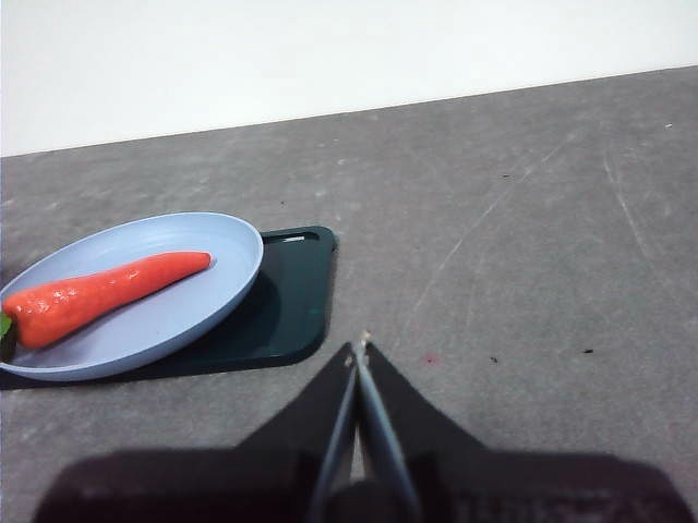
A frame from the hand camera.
Question: The surface at (339, 445) vs the surface at (59, 160), which is nearer the lens?
Answer: The surface at (339, 445).

Question: Estimate the camera's range to the surface at (14, 328).
Answer: 30.6 cm.

Question: Let me know whether the surface at (385, 172) is farther from the camera than 84 cm. (Y/N)
Answer: N.

Question: Report the point-to-point distance between the surface at (14, 328) and the surface at (385, 172).
Answer: 35.5 cm.

